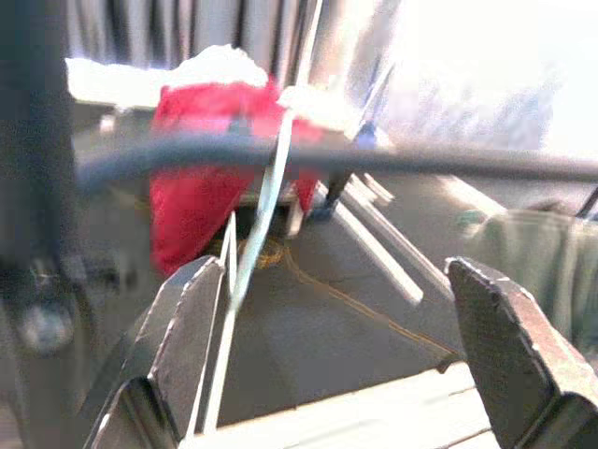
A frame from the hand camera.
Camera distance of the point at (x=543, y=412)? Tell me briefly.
Roughly 0.067 m.
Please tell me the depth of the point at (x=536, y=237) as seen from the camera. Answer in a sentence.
It's roughly 0.450 m from the lens.
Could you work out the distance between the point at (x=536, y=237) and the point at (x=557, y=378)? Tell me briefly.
Roughly 0.453 m in a straight line.
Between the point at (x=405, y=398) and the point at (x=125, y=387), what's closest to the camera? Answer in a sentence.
The nearer one is the point at (x=125, y=387).
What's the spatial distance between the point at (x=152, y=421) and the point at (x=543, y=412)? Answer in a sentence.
I'd say 0.071 m.
